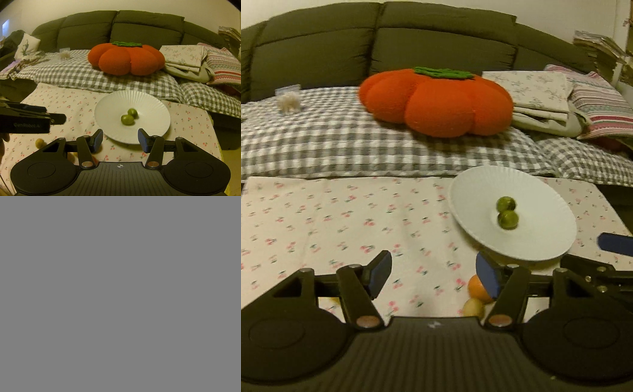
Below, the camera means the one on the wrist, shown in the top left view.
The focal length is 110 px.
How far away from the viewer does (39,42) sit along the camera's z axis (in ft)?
2.734

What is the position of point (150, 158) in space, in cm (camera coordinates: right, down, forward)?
(1.9, 3.4, 6.3)

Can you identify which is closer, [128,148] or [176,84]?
[128,148]

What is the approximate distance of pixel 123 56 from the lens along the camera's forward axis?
38.7cm

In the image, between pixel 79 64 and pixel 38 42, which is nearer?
pixel 79 64

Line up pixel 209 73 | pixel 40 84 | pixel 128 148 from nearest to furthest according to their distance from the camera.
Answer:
pixel 128 148 → pixel 209 73 → pixel 40 84

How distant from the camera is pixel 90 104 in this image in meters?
0.374

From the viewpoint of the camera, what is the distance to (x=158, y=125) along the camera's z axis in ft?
0.921

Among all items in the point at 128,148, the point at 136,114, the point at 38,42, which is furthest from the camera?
the point at 38,42

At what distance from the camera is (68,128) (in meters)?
0.286

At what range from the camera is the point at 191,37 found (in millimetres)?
647

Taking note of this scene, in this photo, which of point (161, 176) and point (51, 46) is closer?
point (161, 176)

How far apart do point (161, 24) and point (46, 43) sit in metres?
1.129

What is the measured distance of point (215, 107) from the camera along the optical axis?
14.27 inches

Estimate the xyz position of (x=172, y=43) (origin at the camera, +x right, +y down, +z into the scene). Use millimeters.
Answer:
(385, -452, 686)

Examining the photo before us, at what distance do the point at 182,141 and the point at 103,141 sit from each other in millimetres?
218

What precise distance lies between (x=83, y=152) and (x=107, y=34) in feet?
3.167

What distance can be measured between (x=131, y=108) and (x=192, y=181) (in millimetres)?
294

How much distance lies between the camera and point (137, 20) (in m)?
0.712

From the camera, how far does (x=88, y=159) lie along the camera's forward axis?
6.2 centimetres

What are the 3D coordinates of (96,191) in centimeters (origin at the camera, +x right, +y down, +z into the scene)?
(-1.1, 3.8, 3.8)

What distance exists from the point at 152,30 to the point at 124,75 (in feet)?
1.831

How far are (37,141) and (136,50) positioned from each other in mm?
457
